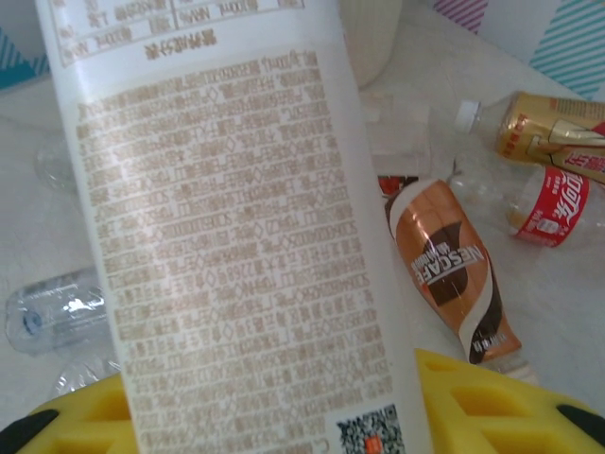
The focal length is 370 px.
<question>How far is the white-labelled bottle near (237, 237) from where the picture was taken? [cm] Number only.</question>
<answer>5.1</answer>
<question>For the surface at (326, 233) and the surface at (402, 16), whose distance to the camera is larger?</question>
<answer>surface at (402, 16)</answer>
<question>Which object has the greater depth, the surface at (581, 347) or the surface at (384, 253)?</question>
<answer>surface at (581, 347)</answer>
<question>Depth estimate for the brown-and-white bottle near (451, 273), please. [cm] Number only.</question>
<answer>25.7</answer>
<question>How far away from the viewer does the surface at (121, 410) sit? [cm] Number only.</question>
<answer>7.0</answer>
